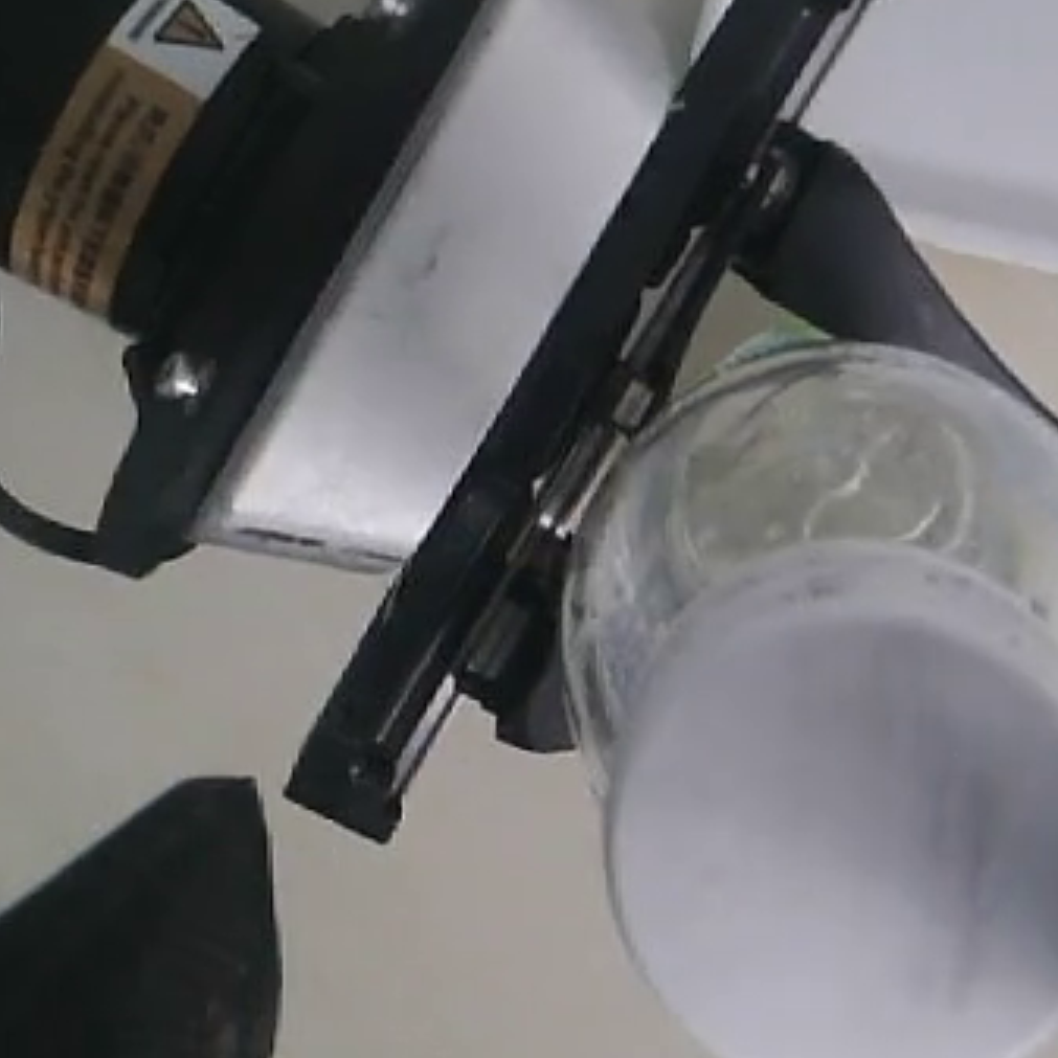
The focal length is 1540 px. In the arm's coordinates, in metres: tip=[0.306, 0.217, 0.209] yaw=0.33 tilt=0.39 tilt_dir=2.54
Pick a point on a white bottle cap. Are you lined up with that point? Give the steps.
White bottle cap: at (858, 868)
Going straight down, the gripper lands at: (749, 890)
Error right in the image ≈ 0.012 m
Error up in the image ≈ 0.010 m
Image right, in the arm's axes = (cos(yaw), sin(yaw)) = (cos(0.33), sin(0.33)) = (0.946, 0.324)
Image up, in the arm's axes = (-sin(yaw), cos(yaw)) = (-0.324, 0.946)
Move = error right * image right + error up * image up = 0.012 * (0.946, 0.324) + 0.010 * (-0.324, 0.946) = (0.008, 0.013) m
New position = tip + move = (0.306, 0.217) + (0.008, 0.013) = (0.314, 0.230) m
Length of the move = sqrt(0.008^2 + 0.013^2) = 0.015 m
Lined up (within 0.02 m)? 0.015 < 0.02, so yes
